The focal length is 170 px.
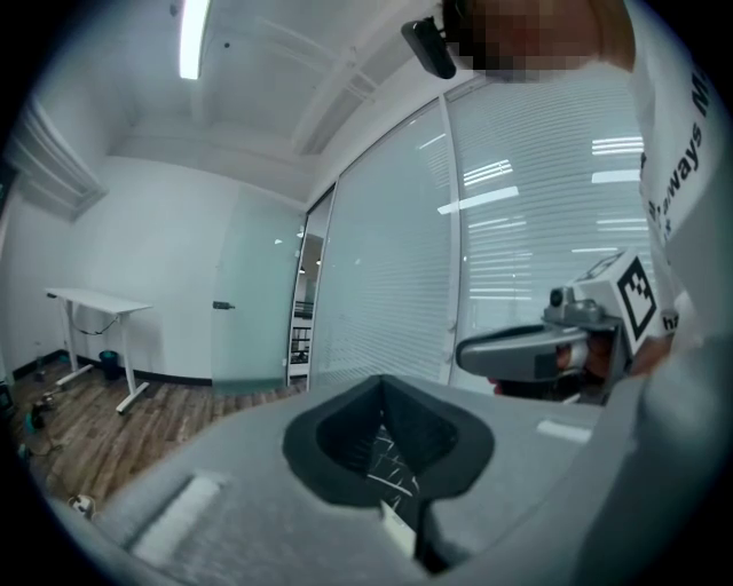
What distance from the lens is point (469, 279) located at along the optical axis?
474 millimetres

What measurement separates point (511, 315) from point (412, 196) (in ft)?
1.973

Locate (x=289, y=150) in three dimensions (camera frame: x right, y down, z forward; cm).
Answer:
(-116.9, -199.3, 188.5)

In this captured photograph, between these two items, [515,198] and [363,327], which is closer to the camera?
[515,198]

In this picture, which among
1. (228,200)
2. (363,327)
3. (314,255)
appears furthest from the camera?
(314,255)

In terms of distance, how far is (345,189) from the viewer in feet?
4.077

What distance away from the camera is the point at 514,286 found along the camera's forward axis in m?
0.378

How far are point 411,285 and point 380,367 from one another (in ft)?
1.199

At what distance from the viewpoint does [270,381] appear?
1.729 meters

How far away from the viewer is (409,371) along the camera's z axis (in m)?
0.580

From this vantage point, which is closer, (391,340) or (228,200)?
(391,340)

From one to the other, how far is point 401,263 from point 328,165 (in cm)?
177.5

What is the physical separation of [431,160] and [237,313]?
200.8cm

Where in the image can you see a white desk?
[97, 302]

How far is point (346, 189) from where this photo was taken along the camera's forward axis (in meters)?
1.233

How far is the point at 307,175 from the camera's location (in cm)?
211.4

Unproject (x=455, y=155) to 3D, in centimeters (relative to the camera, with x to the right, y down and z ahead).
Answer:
(32.4, -54.1, 53.7)

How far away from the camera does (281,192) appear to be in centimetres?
187.4
